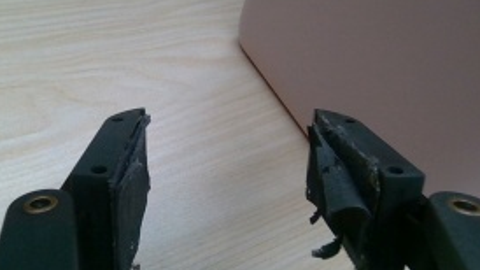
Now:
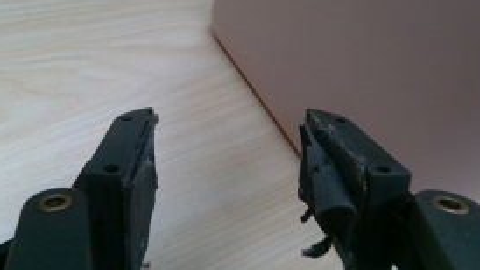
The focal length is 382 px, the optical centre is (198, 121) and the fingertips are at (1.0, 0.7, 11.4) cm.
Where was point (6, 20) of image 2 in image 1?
[48, 33]
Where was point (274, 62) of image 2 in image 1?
[300, 72]
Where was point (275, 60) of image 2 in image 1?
[302, 71]
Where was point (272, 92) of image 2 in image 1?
[298, 101]
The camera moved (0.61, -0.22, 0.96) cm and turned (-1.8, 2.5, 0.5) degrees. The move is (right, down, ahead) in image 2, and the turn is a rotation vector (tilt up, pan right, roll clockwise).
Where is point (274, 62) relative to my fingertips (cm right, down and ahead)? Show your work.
Match in image 1: (300, 72)
Lens distortion: small
Without the rotation = (300, 72) rotated by (1.8, -2.5, -0.5) degrees = (282, 60)
Shift in x = 282 - 274 = 8 px, too small to triangulate
Depth by eye ≈ 16.9 cm
Right of the camera = (x - centre x) × depth / focal length = (274 - 198) × 16.9 / 382 = 3.4 cm
Down from the camera = (y - centre y) × depth / focal length = (62 - 121) × 16.9 / 382 = -2.6 cm
Offset = (right, down, depth) - fingertips = (3.4, -2.6, 16.9) - (1.0, 0.7, 11.4) = (2.4, -3.3, 5.5) cm
Is that point where the fingertips would close? no
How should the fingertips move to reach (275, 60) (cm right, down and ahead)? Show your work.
Match in image 1: (302, 71)
Lens distortion: small
Without the rotation = (302, 71) rotated by (1.8, -2.5, -0.5) degrees = (284, 59)
Shift in x = 284 - 275 = 9 px, too small to triangulate
Depth by eye ≈ 16.8 cm
Right of the camera = (x - centre x) × depth / focal length = (275 - 198) × 16.8 / 382 = 3.4 cm
Down from the camera = (y - centre y) × depth / focal length = (60 - 121) × 16.8 / 382 = -2.7 cm
Offset = (right, down, depth) - fingertips = (3.4, -2.7, 16.8) - (1.0, 0.7, 11.4) = (2.4, -3.4, 5.4) cm
Is that point where the fingertips would close? no
